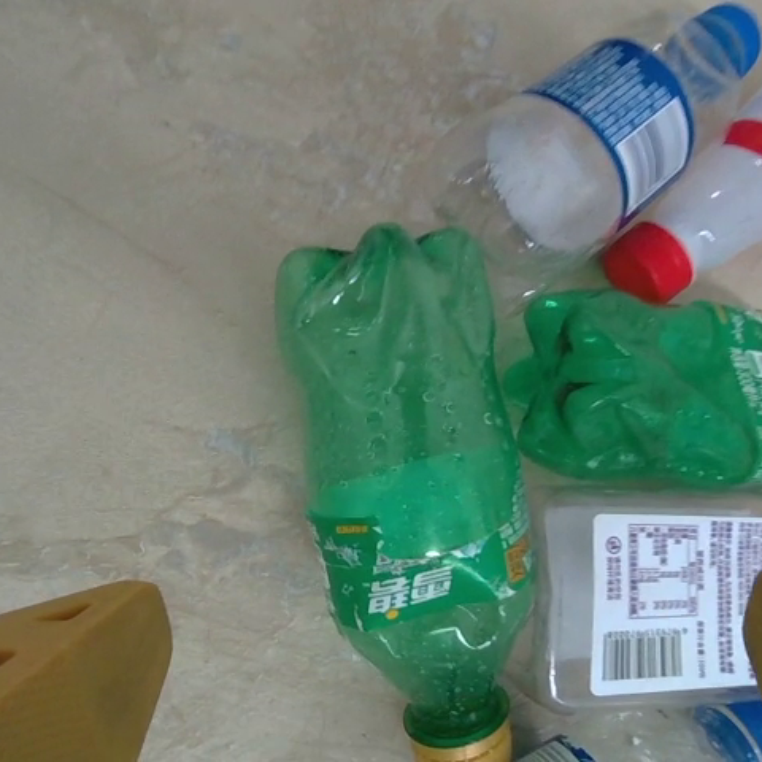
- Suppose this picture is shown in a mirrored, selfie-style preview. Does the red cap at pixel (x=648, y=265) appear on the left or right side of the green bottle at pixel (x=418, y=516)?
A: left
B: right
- A
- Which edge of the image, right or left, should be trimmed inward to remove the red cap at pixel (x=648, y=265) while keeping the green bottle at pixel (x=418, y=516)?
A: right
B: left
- A
